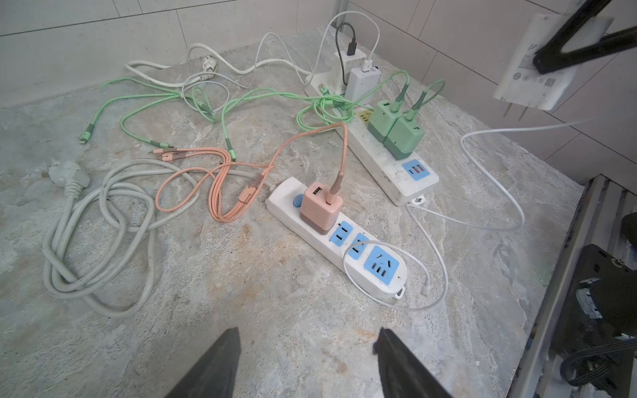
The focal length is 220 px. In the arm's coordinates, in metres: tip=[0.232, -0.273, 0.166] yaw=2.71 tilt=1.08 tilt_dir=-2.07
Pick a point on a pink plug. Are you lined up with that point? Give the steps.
Pink plug: at (320, 210)
Spot straight below the gripper: (289, 357)
Gap right in the picture ≈ 0.026 m
Gap up in the picture ≈ 0.128 m
Picture right, in the arm's axes = (cos(yaw), sin(yaw)) = (cos(2.71), sin(2.71)) = (-0.908, 0.418)
Picture up, in the arm's axes = (-sin(yaw), cos(yaw)) = (-0.418, -0.908)
Move = gap right * picture right + gap up * picture up = 0.026 * (-0.908, 0.418) + 0.128 * (-0.418, -0.908) = (-0.077, -0.105) m
Target = tip + move = (0.232, -0.273) + (-0.077, -0.105) = (0.155, -0.378) m
Length of the move = sqrt((-0.077)^2 + (-0.105)^2) = 0.130 m
Lined up (within 0.02 m)? 0.130 >= 0.02, so no
